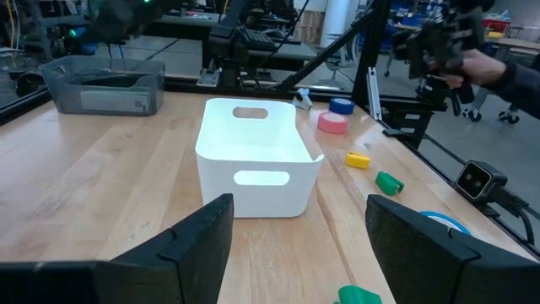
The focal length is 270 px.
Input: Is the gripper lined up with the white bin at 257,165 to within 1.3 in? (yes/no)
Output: no
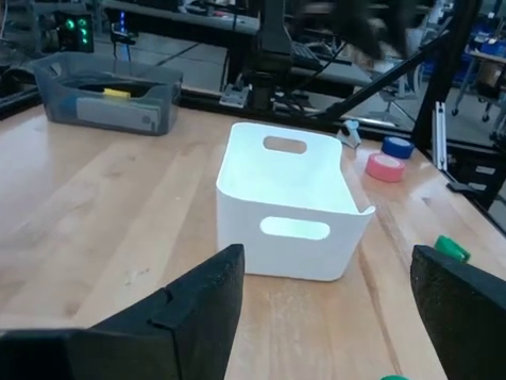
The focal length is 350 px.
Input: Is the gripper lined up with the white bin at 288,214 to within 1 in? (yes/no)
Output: no
